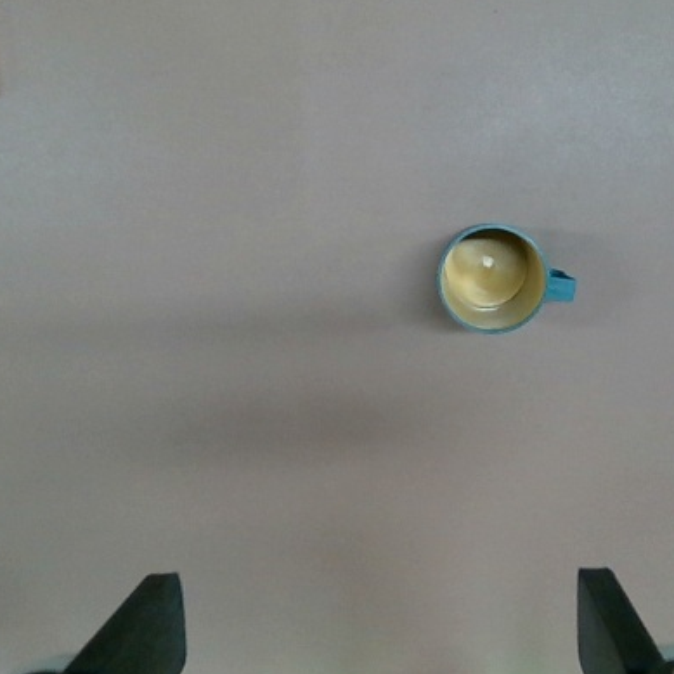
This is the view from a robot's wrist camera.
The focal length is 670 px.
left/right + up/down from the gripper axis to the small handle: right: 5 inches; up: 2 inches
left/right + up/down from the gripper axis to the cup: right: 3 inches; up: 2 inches
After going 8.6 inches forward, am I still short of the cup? yes
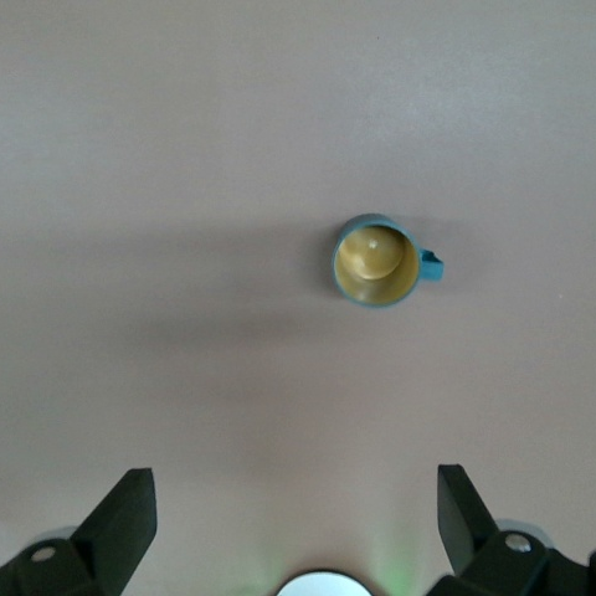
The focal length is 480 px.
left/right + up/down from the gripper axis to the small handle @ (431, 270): right: 5 inches; up: 2 inches
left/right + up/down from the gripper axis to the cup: right: 3 inches; up: 2 inches
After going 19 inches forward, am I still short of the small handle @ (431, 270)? no
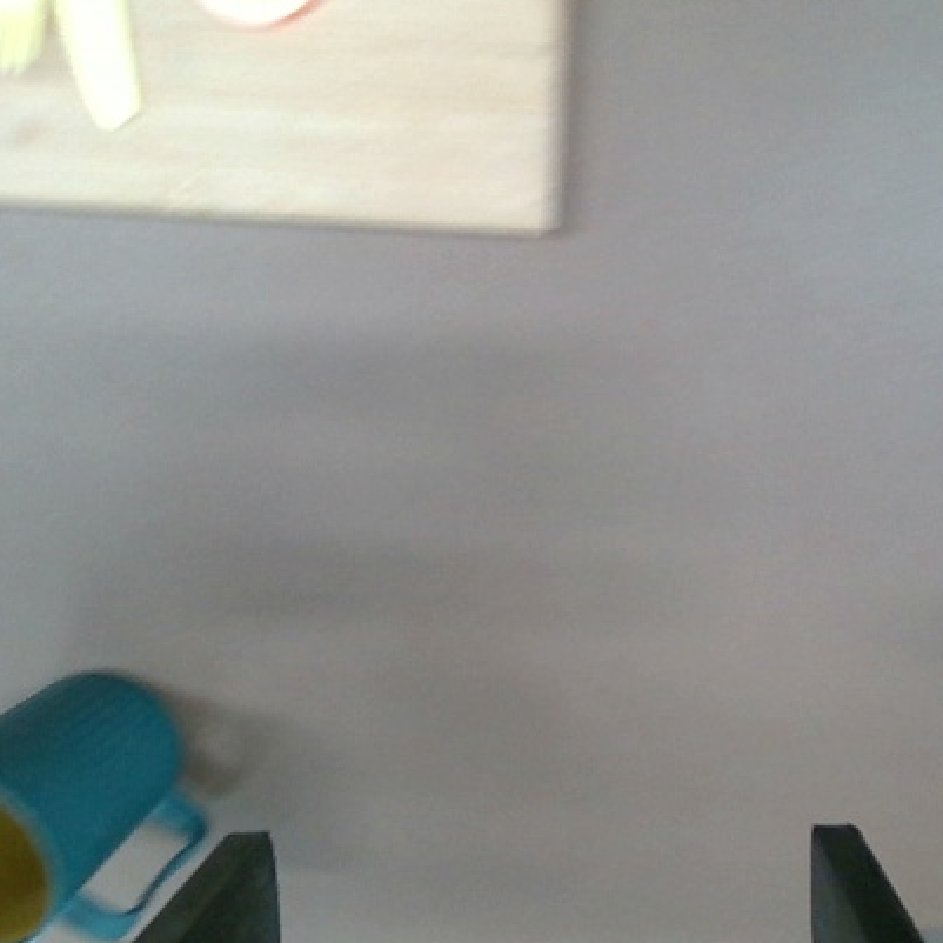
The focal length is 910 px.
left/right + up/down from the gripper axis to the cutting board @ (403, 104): left: 3 inches; up: 8 inches
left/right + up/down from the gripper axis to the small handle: left: 8 inches; down: 6 inches
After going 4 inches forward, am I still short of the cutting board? yes
